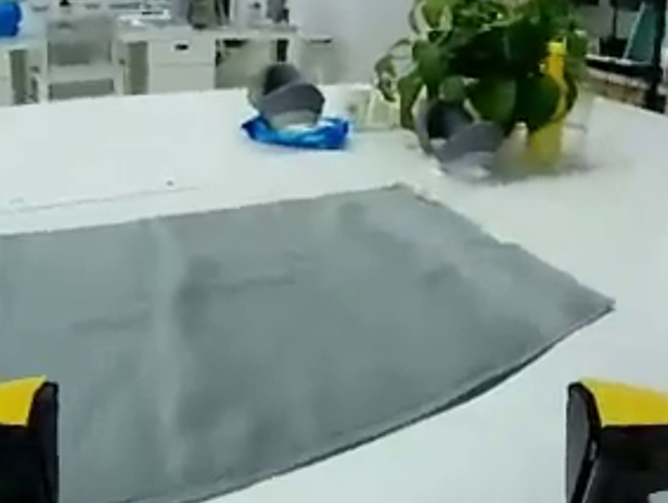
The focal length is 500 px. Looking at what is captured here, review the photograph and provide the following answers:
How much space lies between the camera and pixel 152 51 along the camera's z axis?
2.550 metres

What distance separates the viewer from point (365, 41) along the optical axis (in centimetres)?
320.6

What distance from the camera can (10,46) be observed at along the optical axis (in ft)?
6.936

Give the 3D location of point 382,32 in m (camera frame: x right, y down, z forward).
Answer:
(0.340, -1.504, 3.221)

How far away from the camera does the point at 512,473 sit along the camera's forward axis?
0.262 m

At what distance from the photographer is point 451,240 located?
1.748ft

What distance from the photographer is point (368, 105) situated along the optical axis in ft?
2.965

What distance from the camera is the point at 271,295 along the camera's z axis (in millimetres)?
418

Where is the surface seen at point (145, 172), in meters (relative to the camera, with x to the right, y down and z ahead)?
(-0.257, -0.102, 0.644)

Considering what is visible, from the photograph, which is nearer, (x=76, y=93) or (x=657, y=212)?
(x=657, y=212)

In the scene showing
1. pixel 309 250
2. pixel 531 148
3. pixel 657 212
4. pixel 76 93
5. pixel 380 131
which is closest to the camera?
pixel 309 250

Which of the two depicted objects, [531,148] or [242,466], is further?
[531,148]

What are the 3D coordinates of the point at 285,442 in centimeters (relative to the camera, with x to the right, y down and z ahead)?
(-2.8, 11.3, 28.0)

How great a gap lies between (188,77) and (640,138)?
2421 millimetres

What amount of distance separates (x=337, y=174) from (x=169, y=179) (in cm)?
23.2

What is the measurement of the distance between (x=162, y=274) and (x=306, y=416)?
201 mm

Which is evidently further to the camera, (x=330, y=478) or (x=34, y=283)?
(x=34, y=283)

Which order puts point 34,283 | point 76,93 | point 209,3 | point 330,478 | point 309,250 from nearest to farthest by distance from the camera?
point 330,478 < point 34,283 < point 309,250 < point 76,93 < point 209,3

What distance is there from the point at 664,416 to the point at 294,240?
0.438 metres

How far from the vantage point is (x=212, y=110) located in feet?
3.262

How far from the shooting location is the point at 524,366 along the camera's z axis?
0.351 m

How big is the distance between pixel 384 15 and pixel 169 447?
341.9 cm

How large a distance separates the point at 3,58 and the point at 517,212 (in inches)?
102.83
